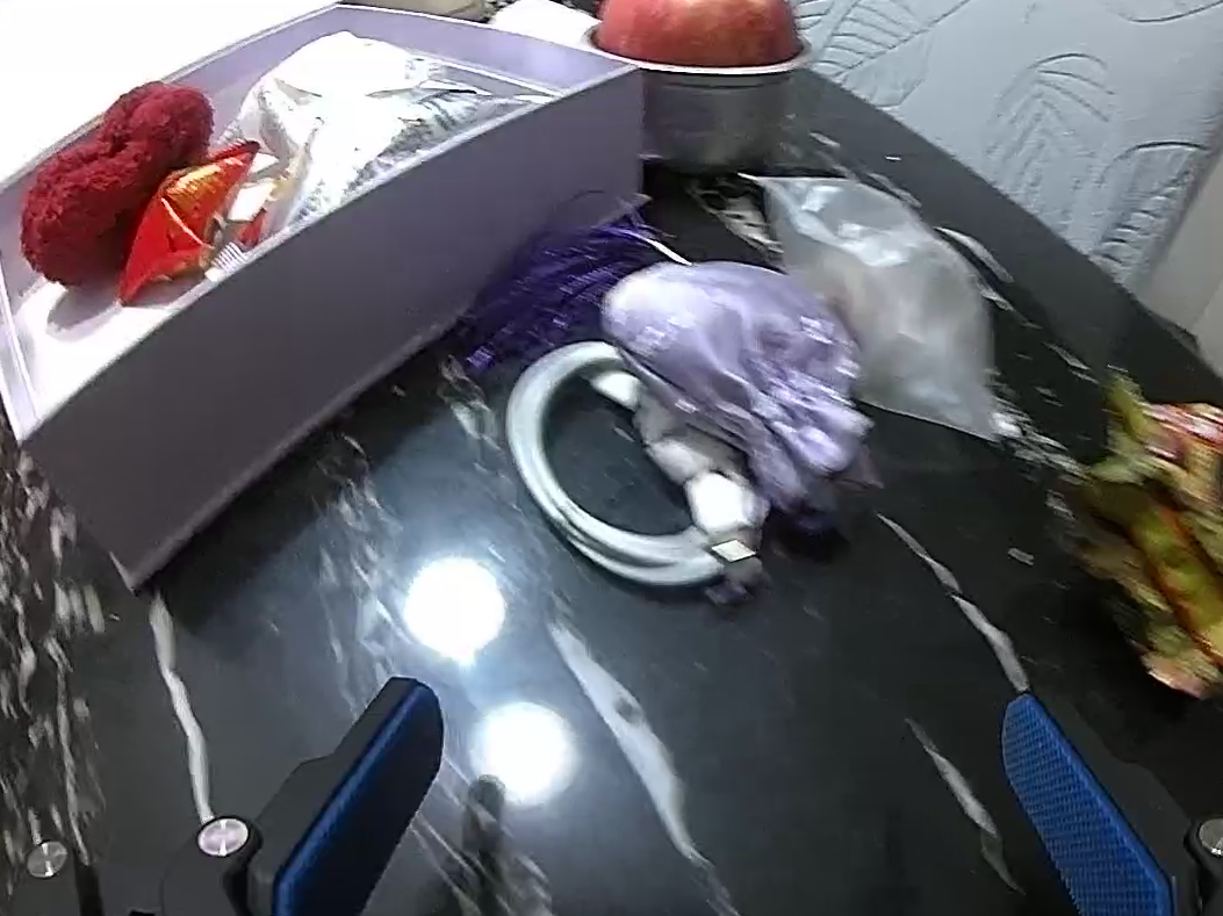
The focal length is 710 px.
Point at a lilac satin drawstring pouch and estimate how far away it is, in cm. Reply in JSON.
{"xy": [728, 344], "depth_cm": 15.5}
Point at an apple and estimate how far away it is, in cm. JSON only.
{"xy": [696, 14], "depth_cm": 21.3}
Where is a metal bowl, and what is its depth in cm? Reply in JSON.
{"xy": [709, 118], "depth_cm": 24.2}
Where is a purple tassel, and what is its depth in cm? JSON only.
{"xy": [541, 302], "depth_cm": 21.6}
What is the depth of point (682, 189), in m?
0.267
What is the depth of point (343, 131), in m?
0.193
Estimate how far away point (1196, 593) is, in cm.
13.6
